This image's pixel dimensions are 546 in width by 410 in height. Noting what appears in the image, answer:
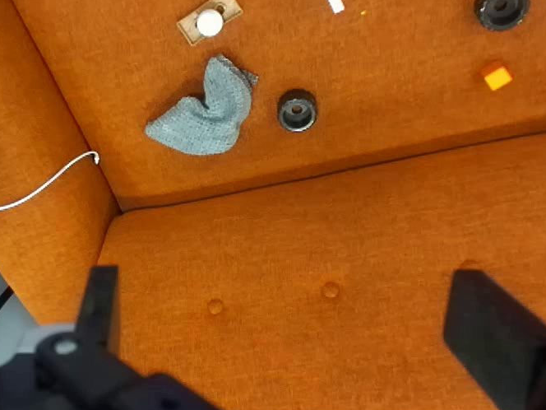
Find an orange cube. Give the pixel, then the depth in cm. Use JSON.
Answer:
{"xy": [497, 75], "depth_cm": 91.4}

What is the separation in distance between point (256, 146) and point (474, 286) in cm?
87.7

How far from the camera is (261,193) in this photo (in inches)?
40.83

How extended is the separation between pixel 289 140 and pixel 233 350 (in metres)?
0.357

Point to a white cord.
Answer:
(26, 198)

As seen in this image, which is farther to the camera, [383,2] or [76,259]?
[76,259]

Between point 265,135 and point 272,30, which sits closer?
point 272,30

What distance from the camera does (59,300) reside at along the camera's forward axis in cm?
105.6

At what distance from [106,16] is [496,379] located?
887mm

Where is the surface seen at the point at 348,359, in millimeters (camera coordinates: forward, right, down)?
(827, 97, 206)

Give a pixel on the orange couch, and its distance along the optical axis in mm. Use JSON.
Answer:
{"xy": [307, 361], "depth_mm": 840}

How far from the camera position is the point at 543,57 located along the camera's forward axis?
3.023 feet

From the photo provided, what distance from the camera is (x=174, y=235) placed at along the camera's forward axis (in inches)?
39.76

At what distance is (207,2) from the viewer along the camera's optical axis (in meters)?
0.892

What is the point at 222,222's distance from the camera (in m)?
0.999

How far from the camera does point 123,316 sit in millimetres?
944

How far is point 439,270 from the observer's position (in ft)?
2.820

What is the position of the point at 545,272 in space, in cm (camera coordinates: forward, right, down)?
(82.5, 33.7, 8.5)

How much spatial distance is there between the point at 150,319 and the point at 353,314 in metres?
0.309

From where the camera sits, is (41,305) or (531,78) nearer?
(531,78)

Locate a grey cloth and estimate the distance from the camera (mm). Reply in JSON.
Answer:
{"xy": [210, 110], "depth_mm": 914}
